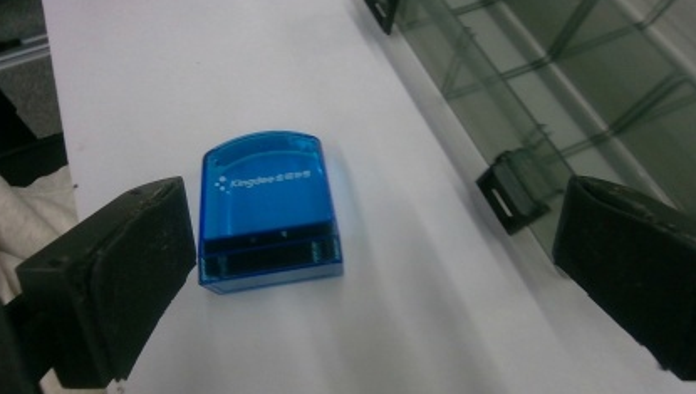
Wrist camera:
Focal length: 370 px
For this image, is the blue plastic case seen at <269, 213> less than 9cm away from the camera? no
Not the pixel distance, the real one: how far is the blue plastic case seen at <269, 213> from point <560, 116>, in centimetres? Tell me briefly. Just about 14.2cm.
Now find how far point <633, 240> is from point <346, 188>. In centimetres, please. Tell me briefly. 10.5cm or so.
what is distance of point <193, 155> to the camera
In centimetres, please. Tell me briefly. Around 16.5cm.
